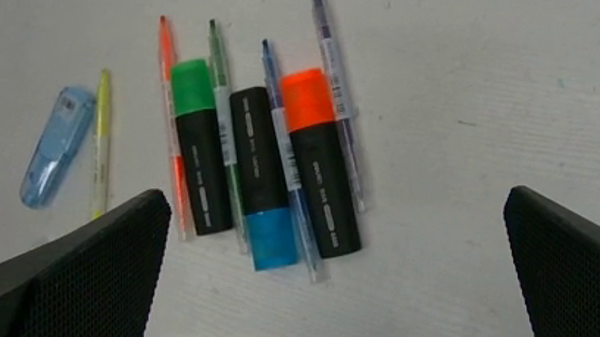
Query: Tell me how far it is between the green-capped highlighter at (194, 105) and the orange-capped highlighter at (306, 93).
(1) 0.071 metres
(2) 0.033 metres
Result: 1
Query: I'm curious how long the orange-capped highlighter at (306, 93) is.
(1) 0.103 metres
(2) 0.206 metres
Result: 1
Query: From this photo, how wide is the green-capped highlighter at (194, 105)?
Result: 0.024 metres
Query: Width of the orange-capped highlighter at (306, 93) greater than 0.05 metres?
(1) No
(2) Yes
Result: 1
Query: how long the green-capped highlighter at (194, 105) is?
(1) 0.182 metres
(2) 0.061 metres
(3) 0.105 metres
Result: 3
